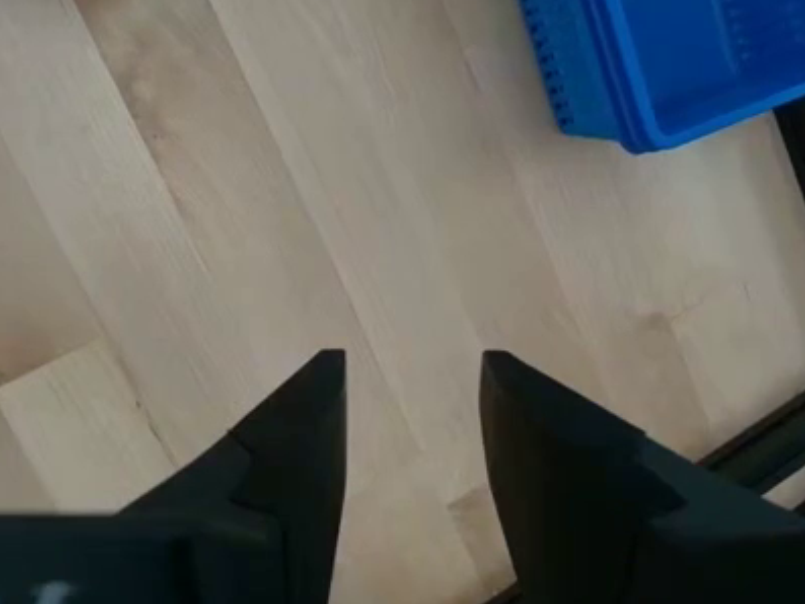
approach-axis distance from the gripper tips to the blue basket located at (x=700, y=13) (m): 0.23
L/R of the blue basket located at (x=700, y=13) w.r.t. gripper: right
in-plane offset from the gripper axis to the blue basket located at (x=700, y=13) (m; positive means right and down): 0.15, -0.07
